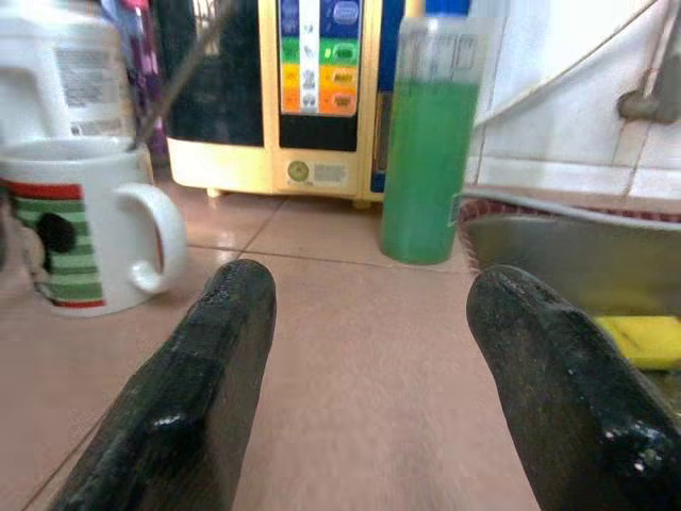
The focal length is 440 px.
Question: what is distance of the white mug at (80, 228) to the camera
Answer: 22.2 cm

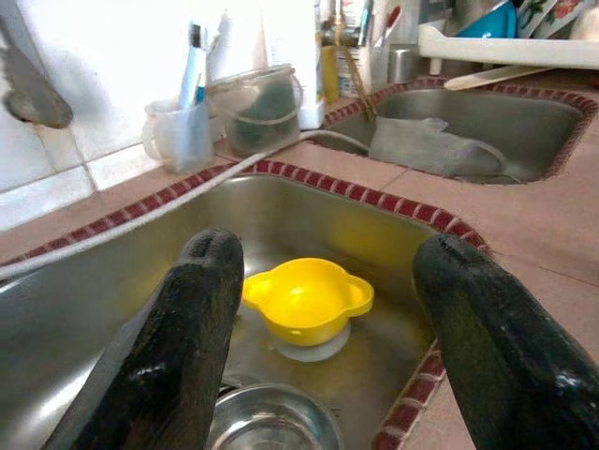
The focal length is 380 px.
Question: what is distance of the yellow bowl at (307, 297) to the camera
Answer: 42.5 cm

